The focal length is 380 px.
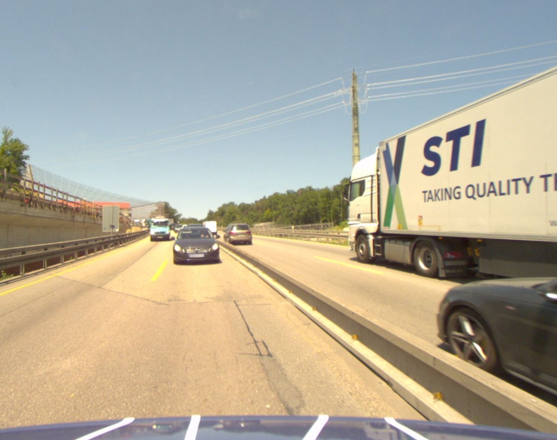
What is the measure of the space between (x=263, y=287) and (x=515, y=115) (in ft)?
20.2

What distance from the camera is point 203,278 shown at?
1154cm

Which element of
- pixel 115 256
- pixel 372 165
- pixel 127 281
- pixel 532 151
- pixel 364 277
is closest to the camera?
pixel 532 151

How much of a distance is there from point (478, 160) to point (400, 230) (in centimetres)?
358

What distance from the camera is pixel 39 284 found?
9.96 m

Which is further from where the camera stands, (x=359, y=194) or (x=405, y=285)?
(x=359, y=194)

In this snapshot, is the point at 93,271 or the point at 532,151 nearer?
the point at 532,151

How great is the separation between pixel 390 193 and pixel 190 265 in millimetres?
7640

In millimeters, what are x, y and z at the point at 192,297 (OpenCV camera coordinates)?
(-2059, 1812, 8492)

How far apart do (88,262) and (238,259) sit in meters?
7.14

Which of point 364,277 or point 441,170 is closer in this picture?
point 441,170

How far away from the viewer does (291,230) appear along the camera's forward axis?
37.5m

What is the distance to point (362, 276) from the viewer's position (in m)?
12.2

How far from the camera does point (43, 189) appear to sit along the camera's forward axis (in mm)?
22425

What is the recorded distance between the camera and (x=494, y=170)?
28.0 ft

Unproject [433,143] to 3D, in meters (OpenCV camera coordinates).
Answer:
(3.60, -1.87, 10.39)

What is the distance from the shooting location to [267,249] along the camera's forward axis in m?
23.9

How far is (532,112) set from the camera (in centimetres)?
771

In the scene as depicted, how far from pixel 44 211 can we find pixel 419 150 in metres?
22.7

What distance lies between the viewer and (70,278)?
11.3 m

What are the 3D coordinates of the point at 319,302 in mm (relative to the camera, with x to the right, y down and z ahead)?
(525, 1208, 5749)

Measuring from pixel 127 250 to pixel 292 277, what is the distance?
15.8 metres

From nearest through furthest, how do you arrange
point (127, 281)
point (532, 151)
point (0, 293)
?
point (532, 151)
point (0, 293)
point (127, 281)
